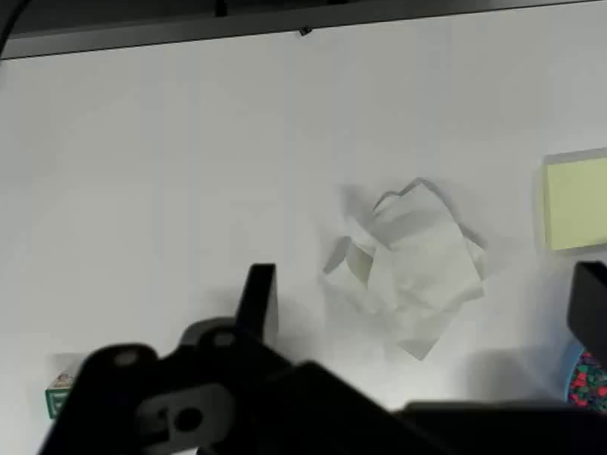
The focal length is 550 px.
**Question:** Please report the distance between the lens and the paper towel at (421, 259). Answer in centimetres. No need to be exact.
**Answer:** 51 centimetres

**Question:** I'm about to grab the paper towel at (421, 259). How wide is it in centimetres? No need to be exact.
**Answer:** 12 centimetres

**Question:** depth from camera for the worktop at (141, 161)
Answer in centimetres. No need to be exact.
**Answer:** 50 centimetres

